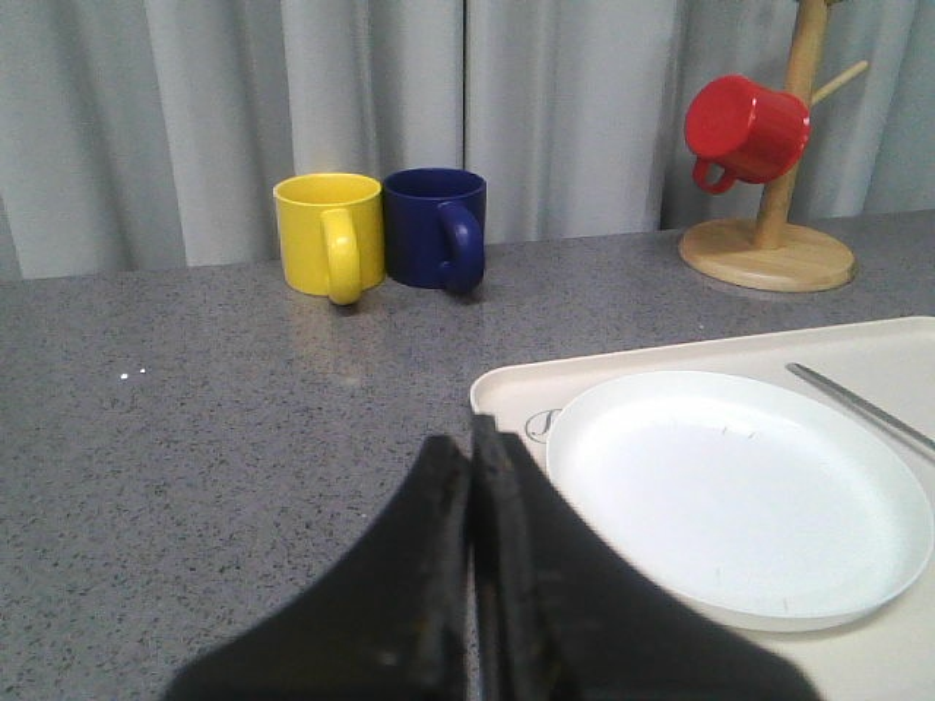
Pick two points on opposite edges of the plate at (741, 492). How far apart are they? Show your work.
Actual size ≈ 18.3 cm
Opposite edges: (584, 391), (898, 595)
Size in the image = √((898 - 584)² + (595 - 391)²) = 374 px
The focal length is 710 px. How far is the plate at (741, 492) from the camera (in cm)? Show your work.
Depth = focal length × actual size / size in the image = 710 × 18.3 / 374 = 34.7 cm
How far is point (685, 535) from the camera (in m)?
0.353
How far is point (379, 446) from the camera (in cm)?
41.8
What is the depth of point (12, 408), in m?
0.454
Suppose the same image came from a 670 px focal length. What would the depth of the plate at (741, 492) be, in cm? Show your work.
Depth = focal length × actual size / size in the image = 670 × 18.3 / 374 = 32.8 cm
